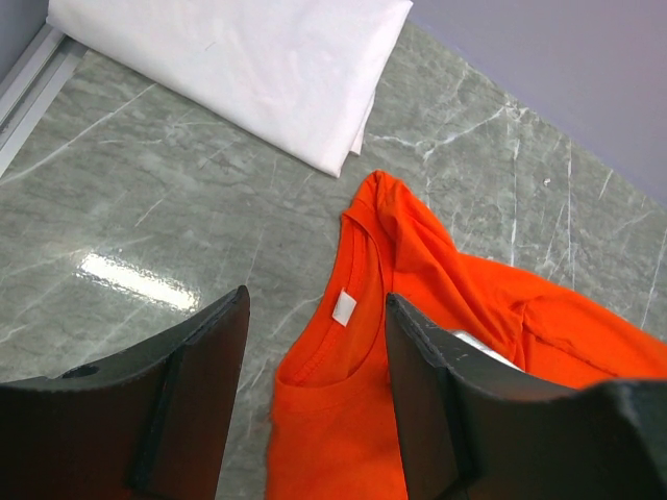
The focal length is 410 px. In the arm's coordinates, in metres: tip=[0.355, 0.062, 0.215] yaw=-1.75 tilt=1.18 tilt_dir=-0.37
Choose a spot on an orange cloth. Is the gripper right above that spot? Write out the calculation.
Orange cloth: at (335, 440)
Where the gripper would land: (220, 331)
Gap right in the picture ≈ 0.101 m
Gap up in the picture ≈ -0.086 m
Picture right, in the arm's axes = (cos(yaw), sin(yaw)) = (cos(-1.75), sin(-1.75)) = (-0.178, -0.984)
Picture up, in the arm's axes = (-sin(yaw), cos(yaw)) = (0.984, -0.178)
Move = gap right * picture right + gap up * picture up = 0.101 * (-0.178, -0.984) + (-0.086) * (0.984, -0.178) = (-0.103, -0.084) m
Goal = tip + move = (0.355, 0.062) + (-0.103, -0.084) = (0.252, -0.022) m
Length of the move = sqrt((-0.103)^2 + (-0.084)^2) = 0.133 m
Lined up (within 0.02 m)? 0.133 >= 0.02, so no
